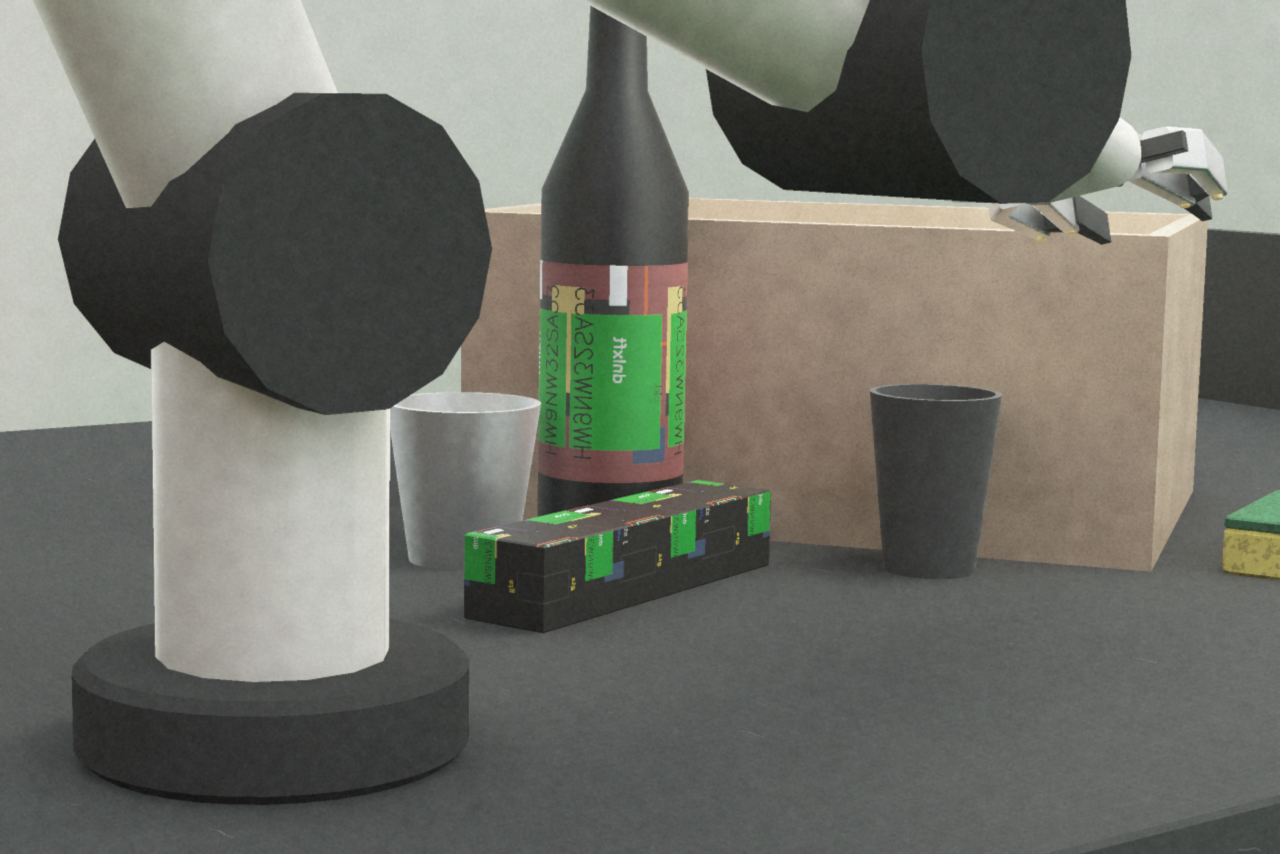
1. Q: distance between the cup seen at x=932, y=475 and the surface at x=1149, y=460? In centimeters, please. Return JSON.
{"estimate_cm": 11.9}
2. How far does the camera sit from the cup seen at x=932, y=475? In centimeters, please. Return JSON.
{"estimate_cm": 109.3}
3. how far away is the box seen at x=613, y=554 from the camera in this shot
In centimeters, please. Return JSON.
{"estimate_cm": 101.5}
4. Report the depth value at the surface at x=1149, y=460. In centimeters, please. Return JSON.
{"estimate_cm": 112.7}
